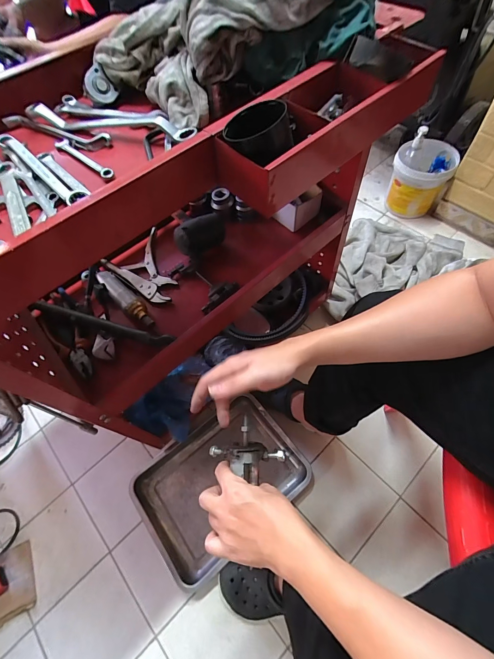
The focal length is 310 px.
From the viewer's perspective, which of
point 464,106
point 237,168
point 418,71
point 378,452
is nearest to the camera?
point 237,168

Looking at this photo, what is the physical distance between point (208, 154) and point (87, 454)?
0.83 m

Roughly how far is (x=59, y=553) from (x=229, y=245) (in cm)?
83.5

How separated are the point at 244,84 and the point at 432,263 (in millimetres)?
832

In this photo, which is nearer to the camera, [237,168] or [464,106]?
[237,168]

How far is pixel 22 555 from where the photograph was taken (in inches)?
28.77

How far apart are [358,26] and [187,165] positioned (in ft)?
0.80

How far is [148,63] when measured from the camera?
1.346 feet

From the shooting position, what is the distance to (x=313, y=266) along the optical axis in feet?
2.99

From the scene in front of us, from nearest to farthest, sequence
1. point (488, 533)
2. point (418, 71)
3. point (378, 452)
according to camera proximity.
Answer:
point (418, 71) → point (488, 533) → point (378, 452)

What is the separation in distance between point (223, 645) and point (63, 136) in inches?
37.95

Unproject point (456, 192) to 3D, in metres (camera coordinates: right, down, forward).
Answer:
(0.691, -0.451, 1.007)

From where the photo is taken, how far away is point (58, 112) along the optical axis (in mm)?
434

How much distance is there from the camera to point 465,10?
2.417ft

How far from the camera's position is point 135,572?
2.333ft

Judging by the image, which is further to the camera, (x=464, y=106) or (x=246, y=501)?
(x=464, y=106)

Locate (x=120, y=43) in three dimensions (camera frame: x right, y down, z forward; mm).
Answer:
(-170, -383, 411)

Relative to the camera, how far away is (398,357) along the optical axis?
358mm

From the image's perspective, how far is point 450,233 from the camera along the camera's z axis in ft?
3.55

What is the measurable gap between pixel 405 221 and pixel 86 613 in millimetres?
1468

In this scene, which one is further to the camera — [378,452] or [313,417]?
[378,452]

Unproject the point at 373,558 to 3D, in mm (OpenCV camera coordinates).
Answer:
(278, 503, 671)

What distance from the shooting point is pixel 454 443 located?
0.38 meters
